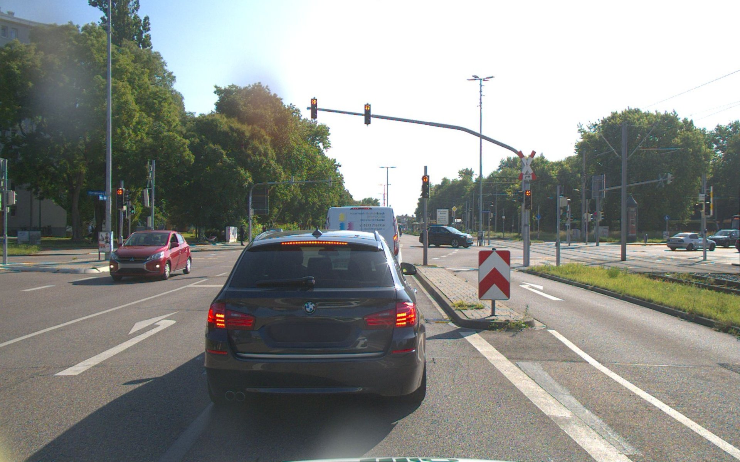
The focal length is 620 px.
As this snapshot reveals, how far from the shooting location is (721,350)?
830 cm

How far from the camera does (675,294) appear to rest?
13824 millimetres

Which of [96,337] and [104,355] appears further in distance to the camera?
[96,337]

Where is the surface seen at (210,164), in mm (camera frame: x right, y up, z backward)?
(-14744, 5371, -55447)

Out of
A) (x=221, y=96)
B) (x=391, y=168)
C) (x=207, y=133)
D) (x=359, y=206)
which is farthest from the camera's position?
(x=391, y=168)

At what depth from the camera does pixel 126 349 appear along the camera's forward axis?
26.1 ft

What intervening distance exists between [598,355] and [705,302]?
592cm

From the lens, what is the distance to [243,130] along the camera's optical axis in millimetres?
58085

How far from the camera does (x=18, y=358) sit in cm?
762

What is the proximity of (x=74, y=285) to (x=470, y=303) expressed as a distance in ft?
39.3

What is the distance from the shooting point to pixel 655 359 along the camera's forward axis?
24.9 ft

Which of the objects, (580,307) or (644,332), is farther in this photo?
(580,307)

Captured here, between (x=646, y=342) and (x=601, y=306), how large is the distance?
153 inches

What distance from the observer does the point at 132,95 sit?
5043 centimetres

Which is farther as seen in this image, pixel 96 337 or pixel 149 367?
pixel 96 337

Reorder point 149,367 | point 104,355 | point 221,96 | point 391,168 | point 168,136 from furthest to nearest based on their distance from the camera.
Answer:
point 391,168
point 221,96
point 168,136
point 104,355
point 149,367

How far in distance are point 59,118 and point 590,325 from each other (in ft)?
184

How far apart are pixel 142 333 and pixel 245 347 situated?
5.20 m

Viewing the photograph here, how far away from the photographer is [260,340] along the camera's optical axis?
4502 mm

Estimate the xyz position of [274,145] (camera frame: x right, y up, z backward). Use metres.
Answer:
(-10.76, 8.23, -65.88)

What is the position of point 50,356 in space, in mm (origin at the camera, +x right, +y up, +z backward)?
(-4018, -1517, -7678)

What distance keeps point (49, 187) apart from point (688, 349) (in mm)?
55355

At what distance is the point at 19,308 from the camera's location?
1231 centimetres
